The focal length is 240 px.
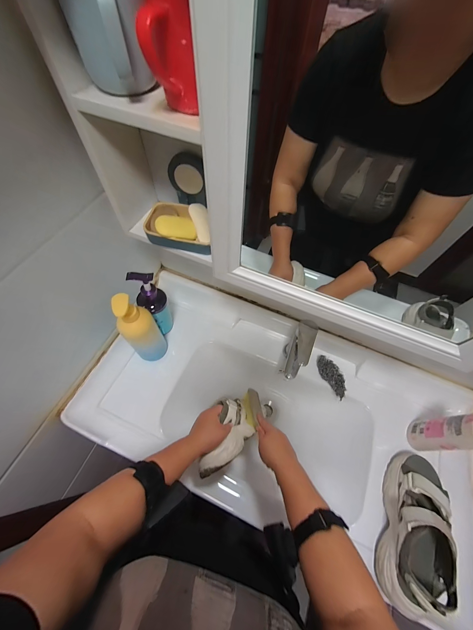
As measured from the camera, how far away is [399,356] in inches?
24.86

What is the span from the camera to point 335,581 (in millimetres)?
303

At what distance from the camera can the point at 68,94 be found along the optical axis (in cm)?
29.8

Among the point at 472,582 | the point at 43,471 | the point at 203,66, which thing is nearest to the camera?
the point at 203,66

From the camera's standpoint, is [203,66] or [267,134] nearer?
[203,66]

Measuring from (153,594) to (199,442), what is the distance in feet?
0.742

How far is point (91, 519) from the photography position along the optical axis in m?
0.301

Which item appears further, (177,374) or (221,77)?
(177,374)

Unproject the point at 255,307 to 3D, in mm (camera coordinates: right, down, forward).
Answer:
(57, -24, 725)

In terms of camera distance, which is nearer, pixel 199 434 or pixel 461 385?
pixel 199 434

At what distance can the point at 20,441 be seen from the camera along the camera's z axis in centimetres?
48.1

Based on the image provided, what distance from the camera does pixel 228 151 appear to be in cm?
24.7

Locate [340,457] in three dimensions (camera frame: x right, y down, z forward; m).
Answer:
(0.245, 0.336, 0.570)

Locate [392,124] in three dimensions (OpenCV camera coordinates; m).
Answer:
(0.318, -0.389, 0.495)

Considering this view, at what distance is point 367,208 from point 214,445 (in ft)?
2.068

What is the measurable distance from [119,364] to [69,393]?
4.67 inches

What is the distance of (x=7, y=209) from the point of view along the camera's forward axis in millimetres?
418

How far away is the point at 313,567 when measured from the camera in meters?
0.323

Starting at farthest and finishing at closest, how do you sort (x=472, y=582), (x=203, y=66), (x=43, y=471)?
(x=43, y=471) → (x=472, y=582) → (x=203, y=66)

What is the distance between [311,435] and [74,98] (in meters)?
0.774

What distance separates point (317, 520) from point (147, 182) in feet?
2.124

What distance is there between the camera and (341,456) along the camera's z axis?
0.570m

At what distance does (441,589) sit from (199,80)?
0.785m
